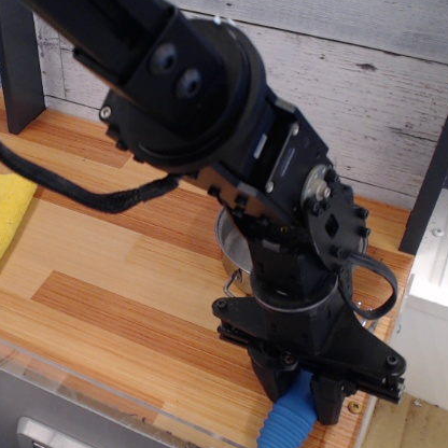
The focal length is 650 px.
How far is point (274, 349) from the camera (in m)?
0.356
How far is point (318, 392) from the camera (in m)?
0.343
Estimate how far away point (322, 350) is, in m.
0.327
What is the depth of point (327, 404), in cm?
34.7
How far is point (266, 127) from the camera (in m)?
0.224
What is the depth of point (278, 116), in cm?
22.8
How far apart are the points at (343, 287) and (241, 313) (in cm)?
5.6
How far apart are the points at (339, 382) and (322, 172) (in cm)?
12.8
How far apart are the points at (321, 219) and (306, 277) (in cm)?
3.7
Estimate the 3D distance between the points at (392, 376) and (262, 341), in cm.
7.1
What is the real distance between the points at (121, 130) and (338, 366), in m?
0.180
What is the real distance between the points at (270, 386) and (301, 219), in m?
0.148
